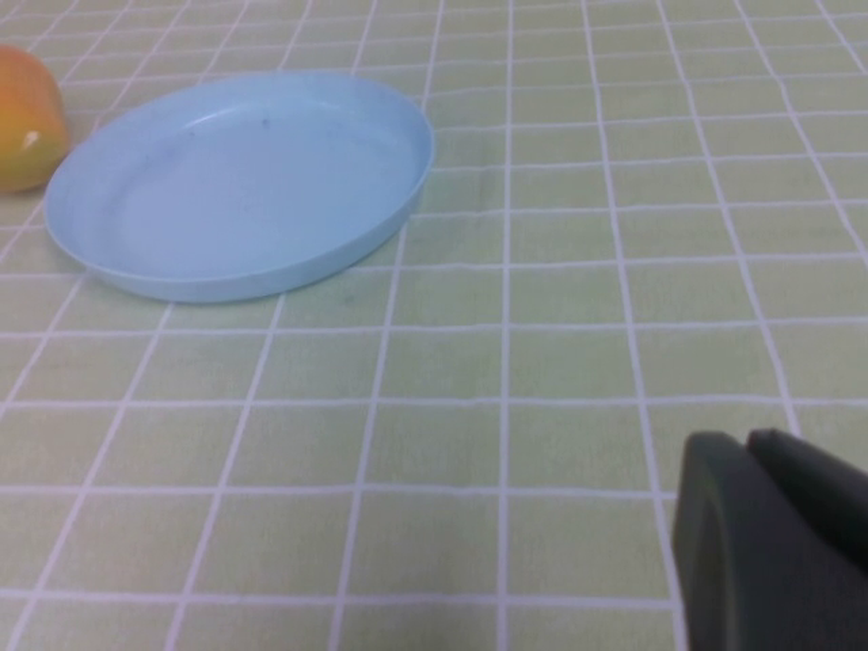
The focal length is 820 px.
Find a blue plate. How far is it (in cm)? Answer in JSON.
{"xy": [244, 183], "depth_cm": 44.0}
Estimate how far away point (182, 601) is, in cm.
25.9
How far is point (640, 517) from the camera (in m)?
0.267
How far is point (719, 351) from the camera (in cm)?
31.9
